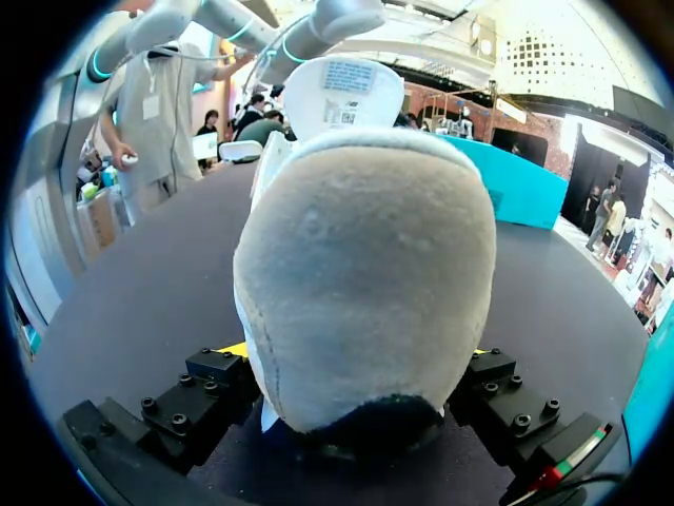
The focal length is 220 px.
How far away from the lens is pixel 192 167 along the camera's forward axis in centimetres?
65.2

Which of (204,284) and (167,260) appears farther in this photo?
(167,260)

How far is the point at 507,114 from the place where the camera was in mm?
3906

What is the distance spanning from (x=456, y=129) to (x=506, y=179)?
456.0 centimetres

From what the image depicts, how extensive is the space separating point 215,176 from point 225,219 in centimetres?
35.5

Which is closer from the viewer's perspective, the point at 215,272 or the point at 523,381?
the point at 523,381

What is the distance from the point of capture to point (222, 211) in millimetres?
305

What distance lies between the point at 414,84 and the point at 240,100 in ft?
15.592

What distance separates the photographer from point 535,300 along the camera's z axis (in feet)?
0.590

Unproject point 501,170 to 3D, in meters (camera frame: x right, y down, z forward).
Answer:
(0.273, -0.162, 0.312)

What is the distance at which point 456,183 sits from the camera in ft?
0.155

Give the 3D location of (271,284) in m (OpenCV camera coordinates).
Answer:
(-0.019, 0.006, 0.050)

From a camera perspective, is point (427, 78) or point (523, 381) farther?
point (427, 78)

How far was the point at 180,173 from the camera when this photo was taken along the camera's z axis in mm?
620

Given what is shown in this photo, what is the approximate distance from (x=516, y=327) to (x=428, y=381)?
0.164m

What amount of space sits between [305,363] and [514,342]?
0.176 m

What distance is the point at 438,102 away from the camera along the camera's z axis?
4.922m

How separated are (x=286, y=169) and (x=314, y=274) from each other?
2.7 centimetres

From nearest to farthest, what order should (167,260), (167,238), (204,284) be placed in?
(204,284) < (167,260) < (167,238)

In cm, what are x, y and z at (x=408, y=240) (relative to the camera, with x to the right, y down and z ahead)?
(1.2, -0.4, 4.6)

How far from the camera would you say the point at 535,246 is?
11.81 inches

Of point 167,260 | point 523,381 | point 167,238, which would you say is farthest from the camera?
point 167,238

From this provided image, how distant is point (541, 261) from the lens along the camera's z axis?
255 millimetres
